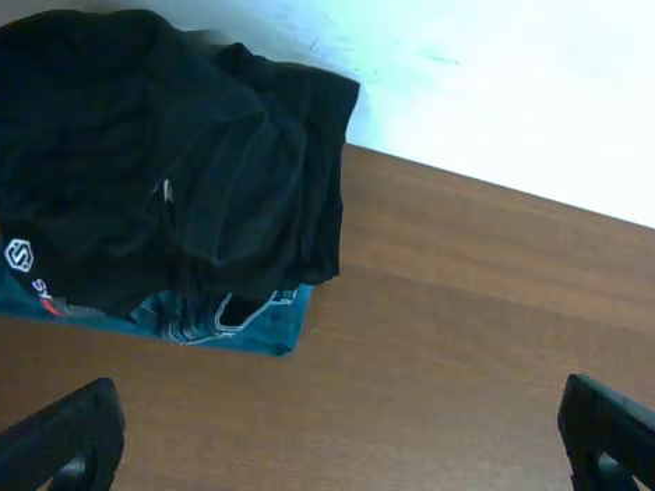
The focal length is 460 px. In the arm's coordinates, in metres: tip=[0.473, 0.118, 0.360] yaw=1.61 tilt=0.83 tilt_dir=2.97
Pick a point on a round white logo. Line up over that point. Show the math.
Round white logo: pixel (20, 254)
Spot straight below the gripper: (256, 403)
Gap right in the image: about -0.176 m
Gap up in the image: about 0.094 m
Image right, in the arm's axes = (cos(yaw), sin(yaw)) = (cos(1.61), sin(1.61)) = (-0.039, 0.999)
Image up, in the arm's axes = (-sin(yaw), cos(yaw)) = (-0.999, -0.039)
Move = gap right * image right + gap up * image up = -0.176 * (-0.039, 0.999) + 0.094 * (-0.999, -0.039) = (-0.087, -0.179) m
New position = tip + move = (0.473, 0.118) + (-0.087, -0.179) = (0.386, -0.061) m
Distance to move = sqrt((-0.087)^2 + (-0.179)^2) = 0.199 m
Lined up already (within 0.02 m)? 0.199 >= 0.02, so no
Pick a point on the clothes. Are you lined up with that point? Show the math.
Clothes: pixel (134, 130)
Spot straight below the gripper: (256, 403)
Gap right in the image: about -0.099 m
Gap up in the image: about 0.161 m
Image right, in the arm's axes = (cos(yaw), sin(yaw)) = (cos(1.61), sin(1.61)) = (-0.039, 0.999)
Image up, in the arm's axes = (-sin(yaw), cos(yaw)) = (-0.999, -0.039)
Move = gap right * image right + gap up * image up = -0.099 * (-0.039, 0.999) + 0.161 * (-0.999, -0.039) = (-0.157, -0.105) m
New position = tip + move = (0.473, 0.118) + (-0.157, -0.105) = (0.316, 0.013) m
Distance to move = sqrt((-0.157)^2 + (-0.105)^2) = 0.189 m
Lined up (within 0.02 m)? 0.189 >= 0.02, so no
